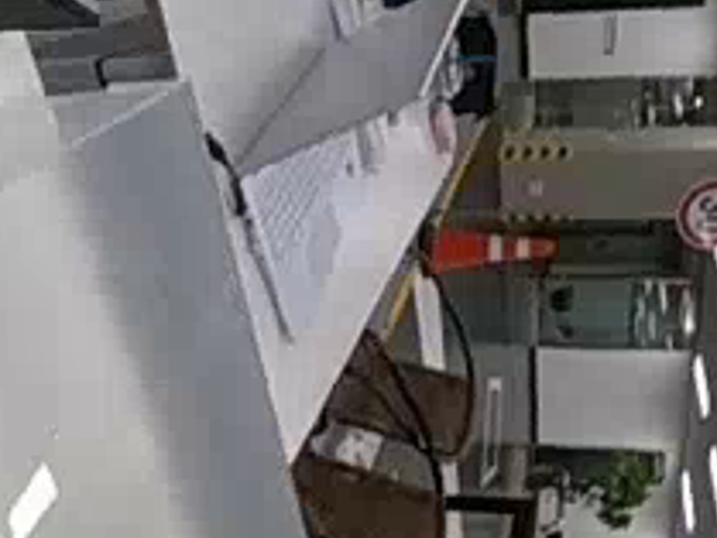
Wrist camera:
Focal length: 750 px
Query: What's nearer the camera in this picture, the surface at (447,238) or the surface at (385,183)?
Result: surface at (385,183)
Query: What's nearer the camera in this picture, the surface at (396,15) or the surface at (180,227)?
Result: surface at (180,227)
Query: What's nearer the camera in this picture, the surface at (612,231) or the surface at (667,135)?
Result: surface at (667,135)
